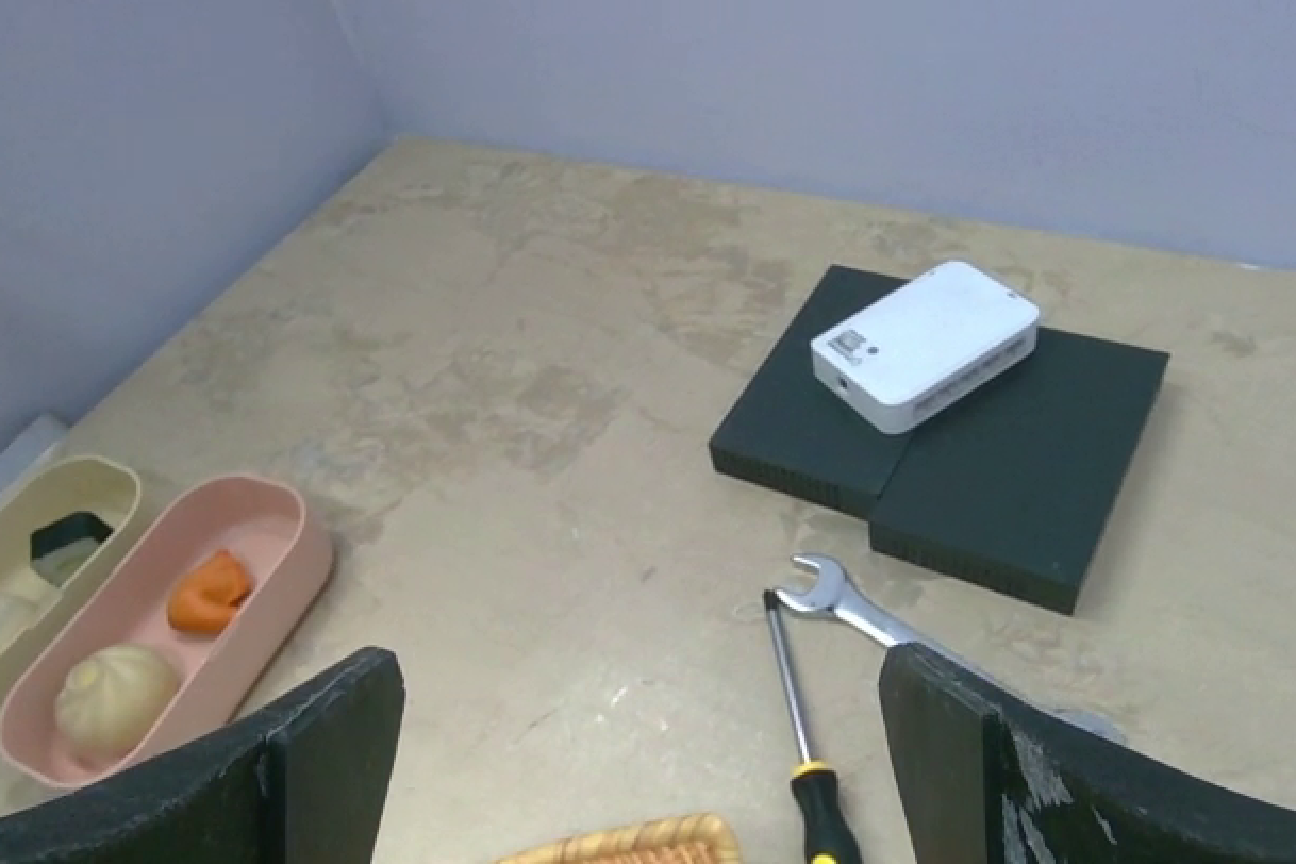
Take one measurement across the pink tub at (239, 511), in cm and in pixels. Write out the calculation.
Physical size ≈ 19.3 cm
Opposite edges: (49, 784), (299, 494)
Apparent size = √((299 - 49)² + (784 - 494)²) = 383 px
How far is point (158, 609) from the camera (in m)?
0.530
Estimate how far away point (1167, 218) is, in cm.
54.5
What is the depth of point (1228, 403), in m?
0.478
